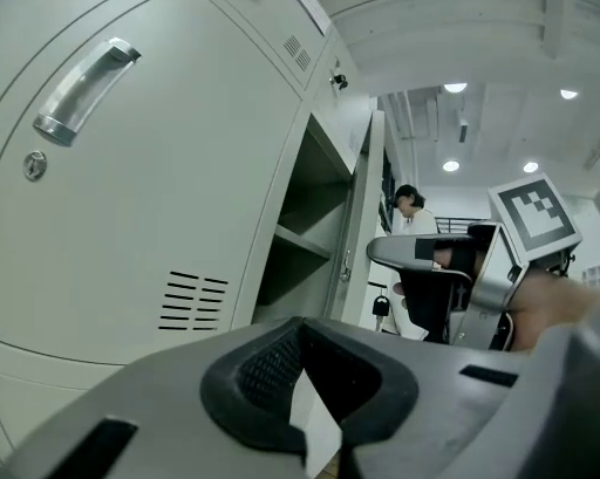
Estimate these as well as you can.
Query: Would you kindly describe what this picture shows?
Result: A gripper's wide-angle view shows pale metal lockers with one standing open, a hand holding a second gripper device with a black-and-white marker on it, and a person in the background under ceiling lights.
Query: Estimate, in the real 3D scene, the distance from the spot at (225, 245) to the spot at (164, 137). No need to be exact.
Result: ~124 millimetres
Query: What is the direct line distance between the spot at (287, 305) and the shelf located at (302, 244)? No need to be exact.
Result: ~254 millimetres
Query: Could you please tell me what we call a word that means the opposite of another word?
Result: An antonym.
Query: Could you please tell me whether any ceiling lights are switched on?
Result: Yes, they are on.
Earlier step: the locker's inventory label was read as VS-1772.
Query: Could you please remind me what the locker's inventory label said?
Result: The locker's inventory label said VS-1772.
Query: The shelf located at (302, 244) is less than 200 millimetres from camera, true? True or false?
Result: False
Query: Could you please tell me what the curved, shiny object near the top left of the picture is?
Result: It is a metallic handle on a locker door.
